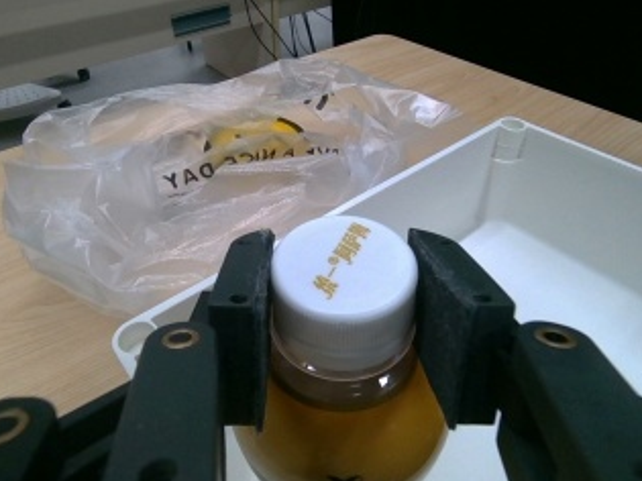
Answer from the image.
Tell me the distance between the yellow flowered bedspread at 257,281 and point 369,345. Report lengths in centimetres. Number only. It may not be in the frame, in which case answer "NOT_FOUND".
NOT_FOUND
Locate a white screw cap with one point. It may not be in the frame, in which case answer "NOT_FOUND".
343,276
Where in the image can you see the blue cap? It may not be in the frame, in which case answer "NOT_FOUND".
NOT_FOUND
